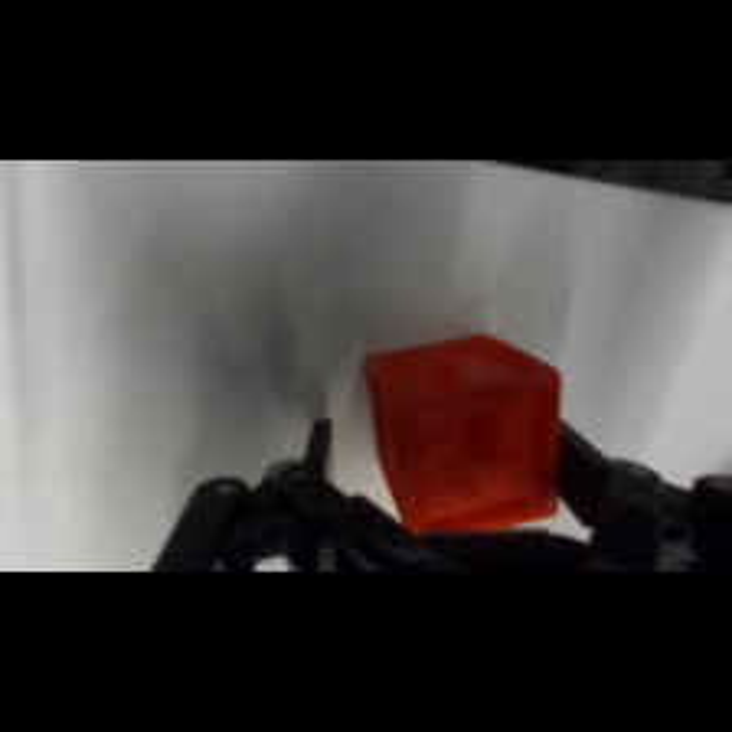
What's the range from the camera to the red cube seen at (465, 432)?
About 11.7 centimeters.
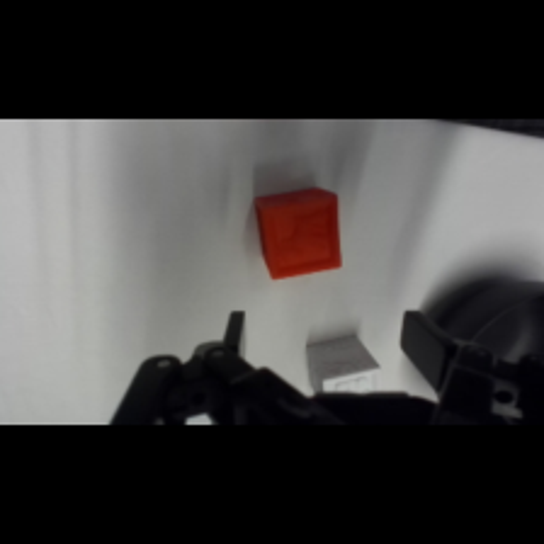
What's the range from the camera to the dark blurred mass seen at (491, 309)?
About 25.0 centimeters.
